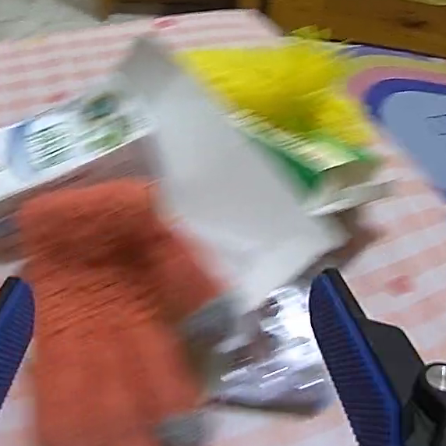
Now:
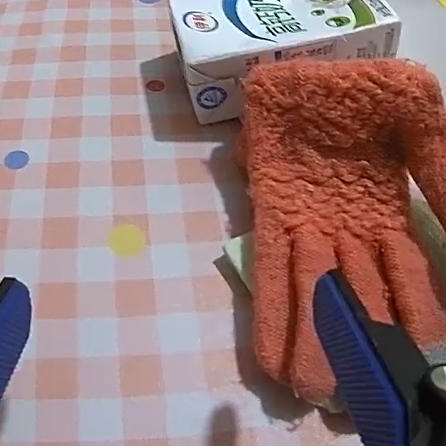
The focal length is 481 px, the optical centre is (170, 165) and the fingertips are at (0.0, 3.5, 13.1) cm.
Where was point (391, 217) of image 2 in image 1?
[138, 313]
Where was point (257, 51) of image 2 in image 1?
[32, 186]
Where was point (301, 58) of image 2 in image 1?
[64, 185]
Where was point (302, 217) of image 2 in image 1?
[66, 322]
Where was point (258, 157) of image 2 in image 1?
[33, 277]
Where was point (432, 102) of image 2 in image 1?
[150, 215]
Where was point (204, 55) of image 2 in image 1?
out of view
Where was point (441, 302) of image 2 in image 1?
[182, 378]
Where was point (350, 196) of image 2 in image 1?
[104, 299]
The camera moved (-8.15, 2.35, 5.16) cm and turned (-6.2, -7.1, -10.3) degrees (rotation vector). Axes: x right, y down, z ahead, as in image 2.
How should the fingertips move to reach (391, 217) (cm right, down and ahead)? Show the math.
Match in image 1: (138, 313)
Lens distortion: too large to triangulate
Depth by eye ≈ 17.0 cm
Right of the camera ≈ 8.5 cm
Down from the camera ≈ 2.0 cm
From the fingertips = (right, down, depth) − fingertips = (8.5, 2.0, 17.0) − (0.0, 3.5, 13.1) = (8.5, -1.5, 3.9) cm
Between the fingers? no
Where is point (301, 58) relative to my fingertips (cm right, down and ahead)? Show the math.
Match in image 1: (64, 185)
Lens distortion: small
Without the rotation = (64, 185) rotated by (6.2, 7.1, 10.3) degrees = (127, 120)
Disparity in x = 127 − 301 = -174 px
Pixels from centre = 127 − 170 = -43 px
Depth = (focal length × move right − pixels from centre × move ahead) / disparity = (481 × (-8.15) − (-43) × 5.16) / (-174) = (-3920.15 − (-221.88)) / (-174) = -3698.27 / (-174) = 21.3 cm
Right of the camera ≈ 6.0 cm
Down from the camera ≈ -5.0 cm
From the fingertips = (right, down, depth) − fingertips = (6.0, -5.0, 21.3) − (0.0, 3.5, 13.1) = (6.0, -8.5, 8.2) cm
Between the fingers? no
